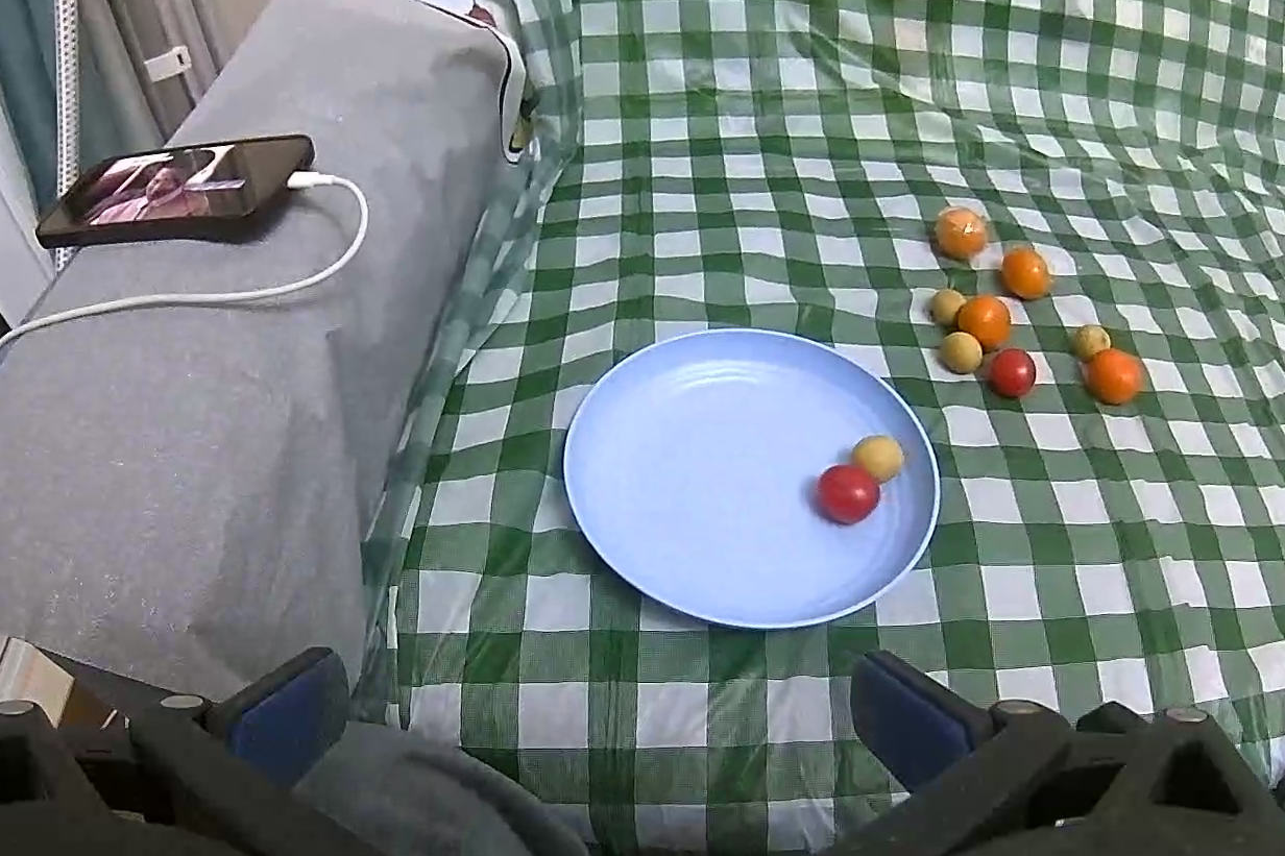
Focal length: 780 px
Operator: depth of the black phone
(in millimeters) A rough figure will do. Number only.
Robot: 330
Operator: Determine whether the light blue plate is wider than 300mm.
Robot: no
Operator: Depth estimate for the checked cloth, please. (in millimeters) A rough figure will do. Number only.
Robot: 579
Operator: In terms of distance to the camera, which is greater: the grey-covered armrest or the red fruit?
Robot: red fruit
